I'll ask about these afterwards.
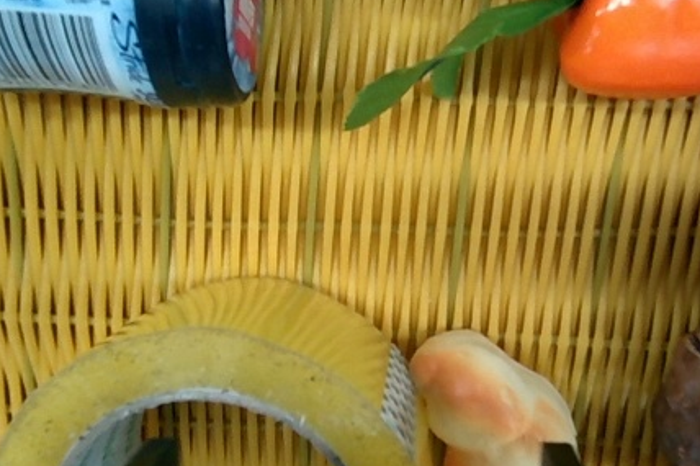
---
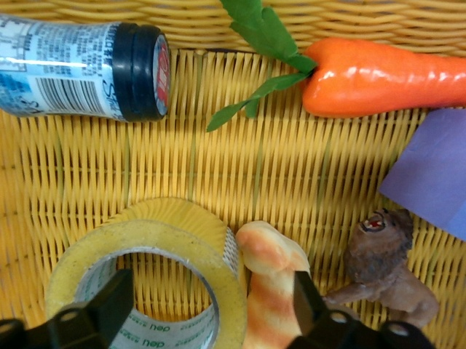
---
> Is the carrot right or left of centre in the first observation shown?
Right.
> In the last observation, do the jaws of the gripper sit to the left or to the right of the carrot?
Left.
